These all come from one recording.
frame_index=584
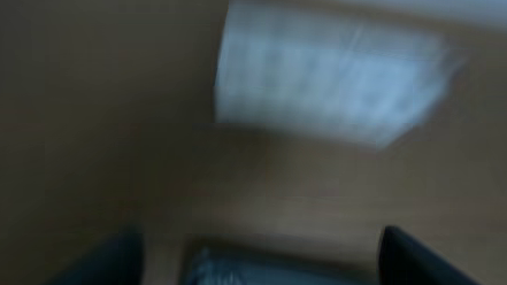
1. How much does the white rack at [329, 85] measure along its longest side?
26.3 cm
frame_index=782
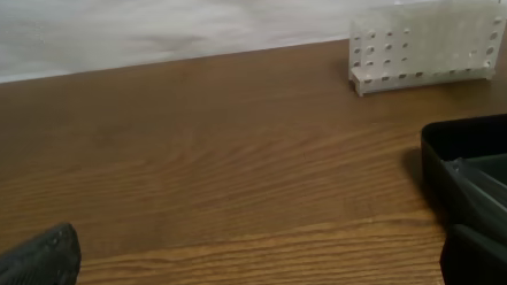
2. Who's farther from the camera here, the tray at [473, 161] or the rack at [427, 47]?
The rack
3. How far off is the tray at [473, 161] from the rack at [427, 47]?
16.5 cm
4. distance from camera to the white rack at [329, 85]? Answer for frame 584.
42.0 cm
